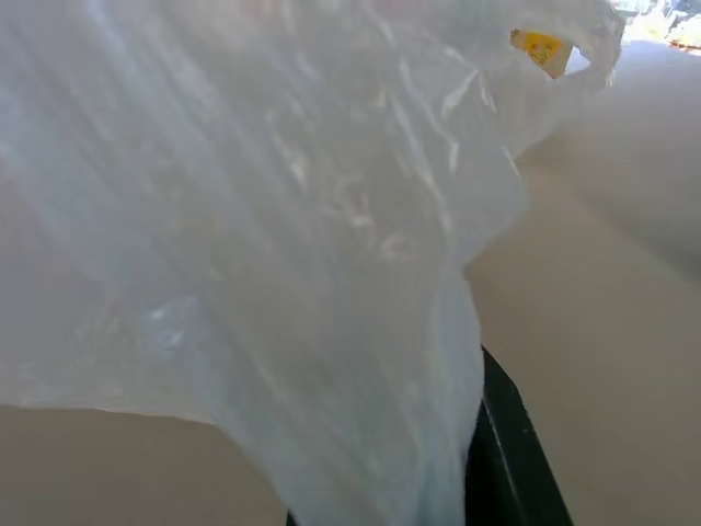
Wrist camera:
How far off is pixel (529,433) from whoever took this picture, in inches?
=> 2.5
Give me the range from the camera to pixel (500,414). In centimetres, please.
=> 6.4
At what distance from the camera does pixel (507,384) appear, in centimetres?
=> 7.4
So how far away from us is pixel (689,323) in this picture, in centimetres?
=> 19.0
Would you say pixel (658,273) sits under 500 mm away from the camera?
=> yes
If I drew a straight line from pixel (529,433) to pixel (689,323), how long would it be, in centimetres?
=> 17.7
